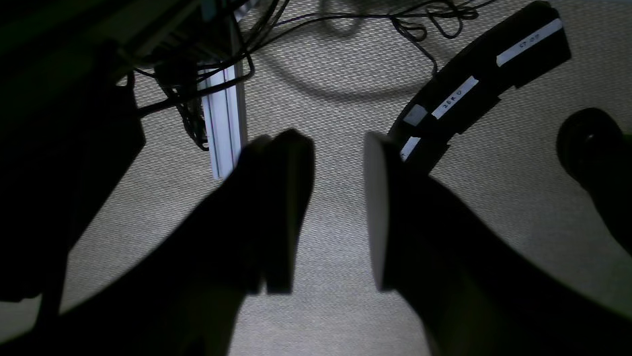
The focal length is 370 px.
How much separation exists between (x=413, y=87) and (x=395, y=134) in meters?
0.10

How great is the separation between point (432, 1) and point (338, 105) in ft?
0.80

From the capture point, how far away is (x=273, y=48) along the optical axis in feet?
2.08

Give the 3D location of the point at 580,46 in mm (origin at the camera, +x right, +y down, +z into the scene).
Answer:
(463, -231, 614)

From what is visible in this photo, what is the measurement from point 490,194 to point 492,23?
0.37 meters

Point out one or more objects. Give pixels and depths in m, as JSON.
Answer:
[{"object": "upright aluminium post", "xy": [224, 120], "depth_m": 0.557}, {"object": "castor wheel", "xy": [588, 140], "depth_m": 0.692}]

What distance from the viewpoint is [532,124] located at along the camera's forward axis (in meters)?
0.71

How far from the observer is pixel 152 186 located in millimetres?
753

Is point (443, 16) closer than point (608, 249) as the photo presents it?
Yes

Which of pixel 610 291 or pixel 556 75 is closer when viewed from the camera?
pixel 556 75

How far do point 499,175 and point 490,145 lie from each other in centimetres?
8.4

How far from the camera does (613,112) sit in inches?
27.20

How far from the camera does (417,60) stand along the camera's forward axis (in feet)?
2.12

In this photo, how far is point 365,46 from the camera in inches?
24.82

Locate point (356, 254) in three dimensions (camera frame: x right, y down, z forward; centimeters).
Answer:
(9.9, 18.5, 91.7)

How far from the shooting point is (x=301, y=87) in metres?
0.68

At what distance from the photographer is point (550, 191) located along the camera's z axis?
2.650ft
